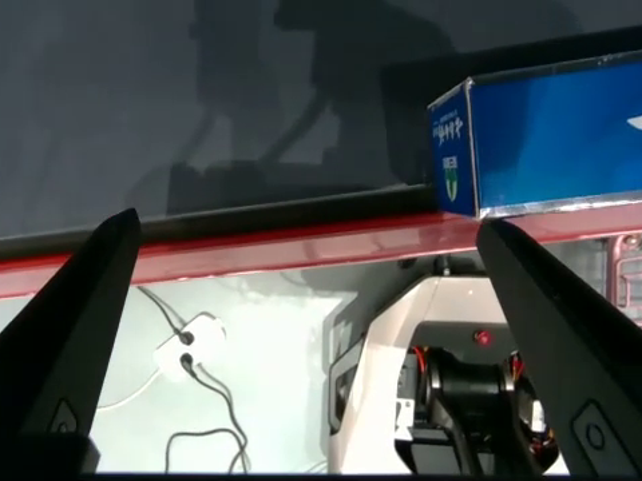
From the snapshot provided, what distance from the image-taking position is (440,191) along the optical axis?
148mm

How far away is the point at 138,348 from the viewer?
115.6 cm

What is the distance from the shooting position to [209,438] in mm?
1234

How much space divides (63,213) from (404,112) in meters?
0.13

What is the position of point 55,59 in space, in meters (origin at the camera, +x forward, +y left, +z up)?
(0.149, 0.096, 0.066)

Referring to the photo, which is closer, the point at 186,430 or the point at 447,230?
the point at 447,230

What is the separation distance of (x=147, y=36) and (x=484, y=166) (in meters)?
0.12

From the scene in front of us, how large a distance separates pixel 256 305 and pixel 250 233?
100.3cm

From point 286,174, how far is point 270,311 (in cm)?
102.0

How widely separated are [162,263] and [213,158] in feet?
0.16

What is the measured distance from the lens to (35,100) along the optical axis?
15.1 centimetres

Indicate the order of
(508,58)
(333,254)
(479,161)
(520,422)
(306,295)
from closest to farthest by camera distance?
(479,161) → (508,58) → (333,254) → (520,422) → (306,295)

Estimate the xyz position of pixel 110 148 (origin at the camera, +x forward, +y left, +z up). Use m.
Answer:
(0.152, 0.076, 0.033)

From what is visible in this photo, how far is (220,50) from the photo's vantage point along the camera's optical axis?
0.485 feet

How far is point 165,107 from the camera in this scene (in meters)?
0.15

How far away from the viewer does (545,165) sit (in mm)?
108

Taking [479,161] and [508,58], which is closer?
[479,161]

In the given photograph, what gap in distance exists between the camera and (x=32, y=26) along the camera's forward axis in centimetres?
14.8

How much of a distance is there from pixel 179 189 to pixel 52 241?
0.182ft

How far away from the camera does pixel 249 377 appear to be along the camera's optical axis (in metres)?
1.19

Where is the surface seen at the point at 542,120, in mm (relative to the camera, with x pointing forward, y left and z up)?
(107, -51, 28)

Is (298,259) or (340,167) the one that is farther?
(298,259)

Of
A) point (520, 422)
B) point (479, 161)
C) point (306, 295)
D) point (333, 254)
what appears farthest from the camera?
point (306, 295)
